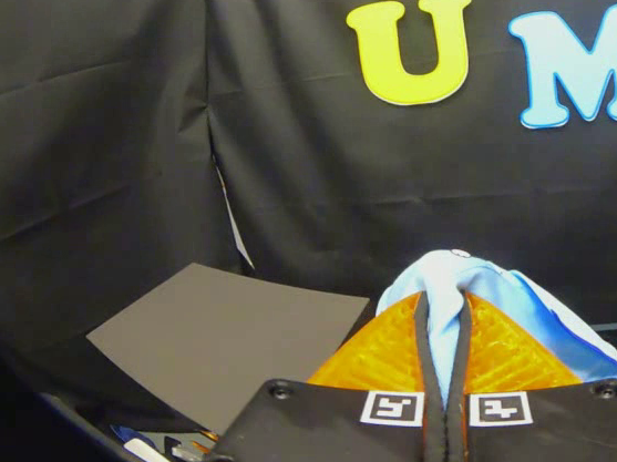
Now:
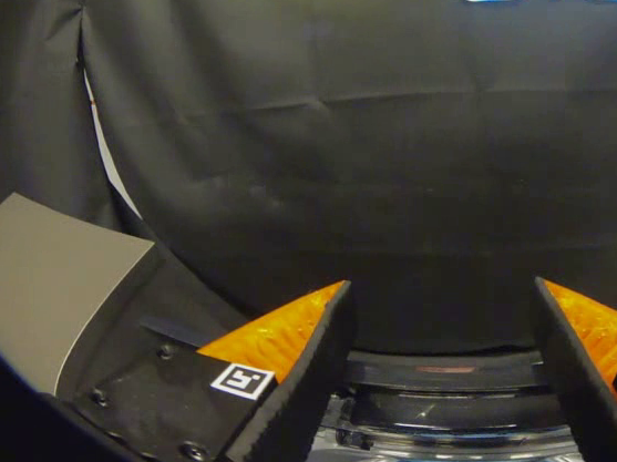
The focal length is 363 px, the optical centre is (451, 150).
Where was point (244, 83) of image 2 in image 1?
[361, 182]
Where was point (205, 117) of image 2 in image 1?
[328, 205]
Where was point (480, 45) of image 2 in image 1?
[538, 159]
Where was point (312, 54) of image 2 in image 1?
[416, 164]
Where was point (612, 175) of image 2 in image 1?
out of view
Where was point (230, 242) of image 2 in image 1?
hidden
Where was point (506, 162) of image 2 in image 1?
[559, 240]
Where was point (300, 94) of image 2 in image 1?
[407, 192]
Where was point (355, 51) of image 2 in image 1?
[448, 163]
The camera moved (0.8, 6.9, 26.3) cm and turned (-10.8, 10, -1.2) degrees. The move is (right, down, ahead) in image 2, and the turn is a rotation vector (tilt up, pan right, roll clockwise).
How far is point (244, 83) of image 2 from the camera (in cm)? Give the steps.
Match in image 1: (361, 182)
Lens distortion: too large to triangulate
Depth by eye ≈ 61.5 cm
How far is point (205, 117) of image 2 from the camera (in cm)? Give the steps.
Match in image 1: (328, 205)
Lens distortion: too large to triangulate
Depth by eye ≈ 62.8 cm
